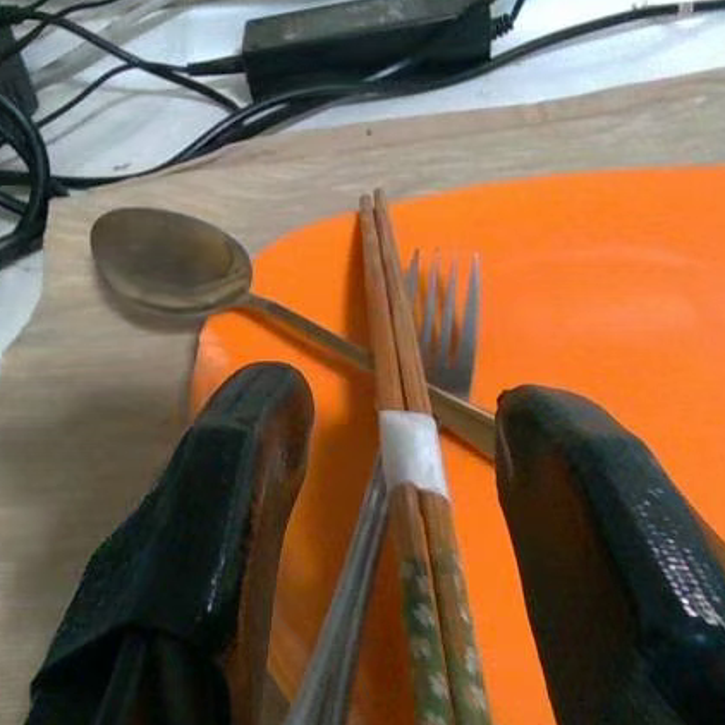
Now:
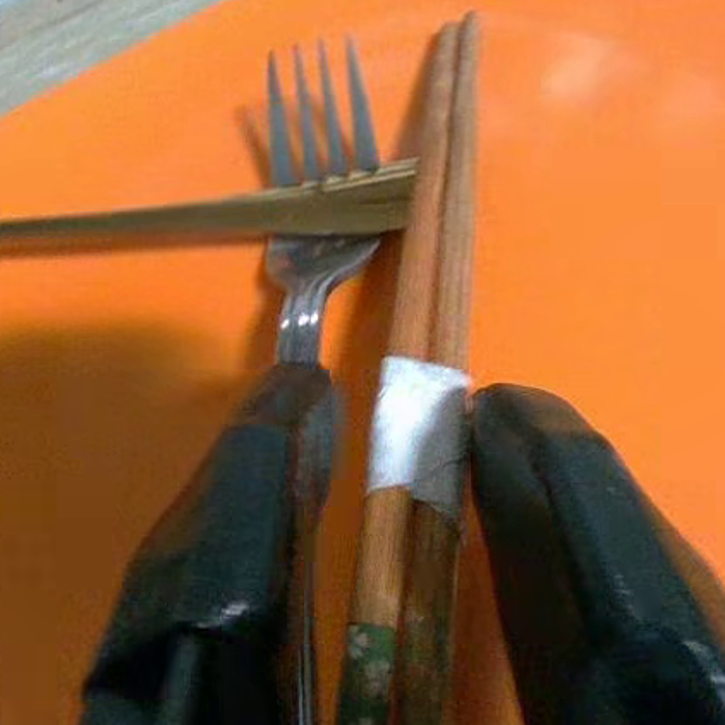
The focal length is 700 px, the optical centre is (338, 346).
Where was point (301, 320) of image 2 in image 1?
hidden
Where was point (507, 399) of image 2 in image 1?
on the gripper
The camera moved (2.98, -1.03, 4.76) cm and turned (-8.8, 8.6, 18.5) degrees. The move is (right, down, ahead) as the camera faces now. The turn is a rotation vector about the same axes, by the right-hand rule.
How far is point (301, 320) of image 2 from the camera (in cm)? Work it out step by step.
Match in image 1: hidden, so can't triangulate
Estimated depth: about 13.7 cm
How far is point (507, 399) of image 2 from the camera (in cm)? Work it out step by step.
Match in image 1: it moves with the camera, so can't triangulate
Estimated depth: about 9.1 cm
